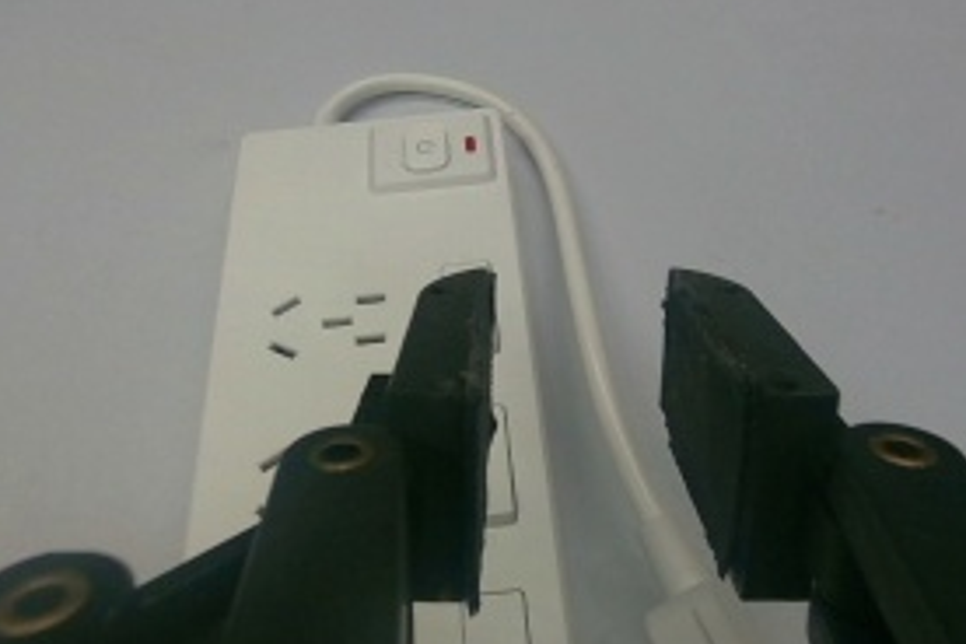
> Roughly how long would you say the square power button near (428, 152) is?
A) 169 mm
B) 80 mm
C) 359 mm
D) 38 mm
D) 38 mm
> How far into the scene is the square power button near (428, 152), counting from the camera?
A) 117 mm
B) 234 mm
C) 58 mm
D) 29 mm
B) 234 mm
